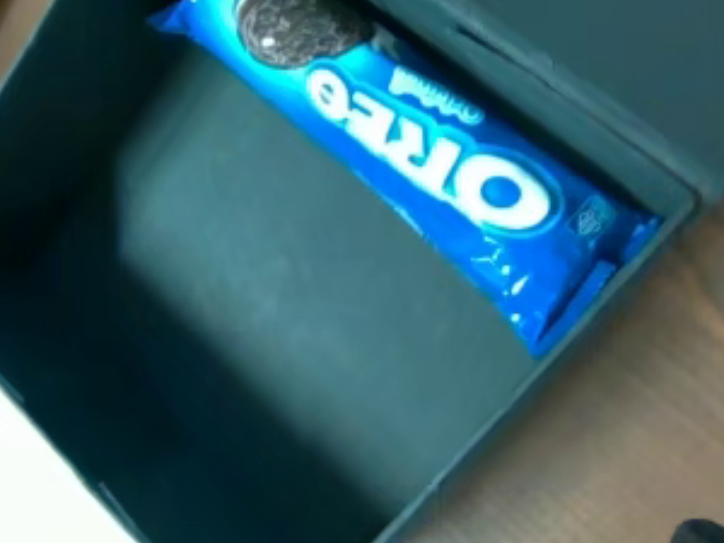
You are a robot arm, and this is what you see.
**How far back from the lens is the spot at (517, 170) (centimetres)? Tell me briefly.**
The spot at (517, 170) is at a depth of 25.0 centimetres.

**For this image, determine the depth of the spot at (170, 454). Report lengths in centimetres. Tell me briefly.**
Relative to the camera, the spot at (170, 454) sits at a depth of 29.0 centimetres.

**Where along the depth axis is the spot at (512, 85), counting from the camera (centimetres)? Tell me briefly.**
The camera sees the spot at (512, 85) at a depth of 23.0 centimetres.

